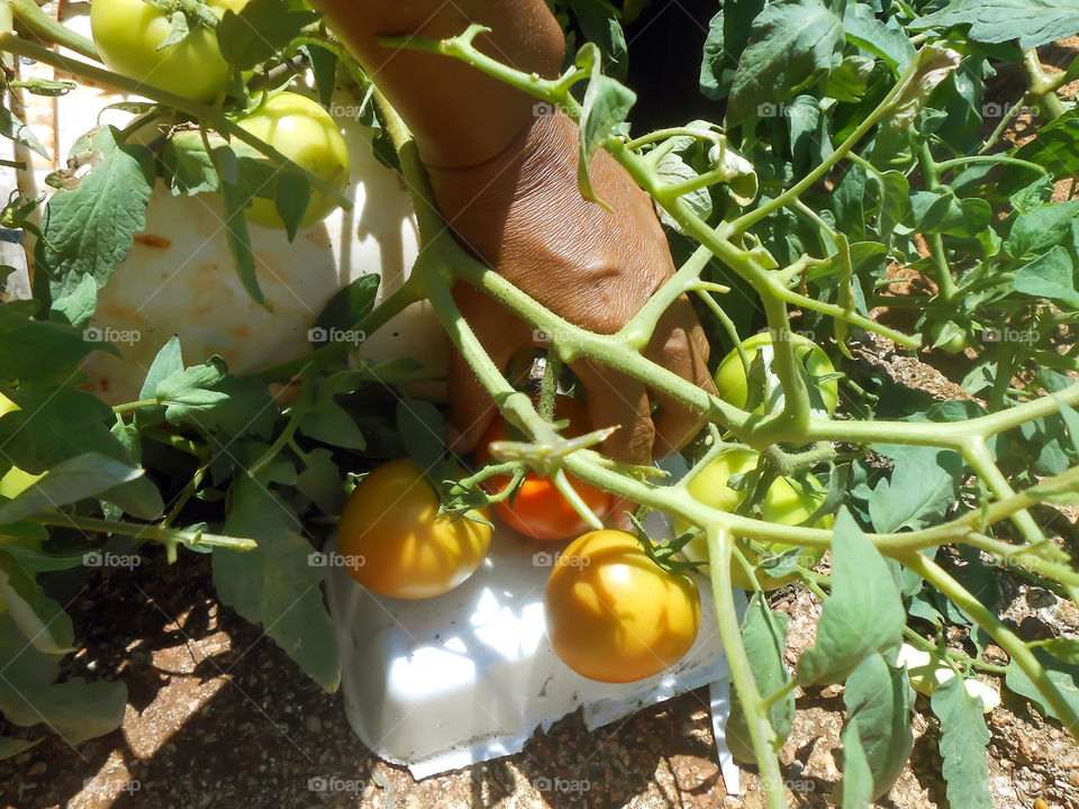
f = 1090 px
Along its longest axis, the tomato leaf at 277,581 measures 3.6 inches.
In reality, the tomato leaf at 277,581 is 1.6 inches wide.
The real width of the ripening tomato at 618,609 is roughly 2.6 inches.
